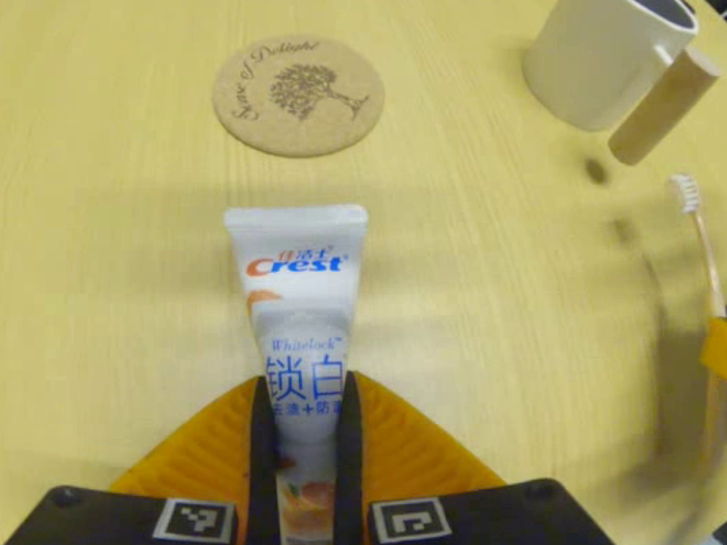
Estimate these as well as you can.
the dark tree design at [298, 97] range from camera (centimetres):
20.1
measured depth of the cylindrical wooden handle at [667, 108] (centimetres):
15.8
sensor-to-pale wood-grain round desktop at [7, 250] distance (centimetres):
15.5
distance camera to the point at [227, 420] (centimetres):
12.0
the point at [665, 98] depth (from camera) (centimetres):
15.6
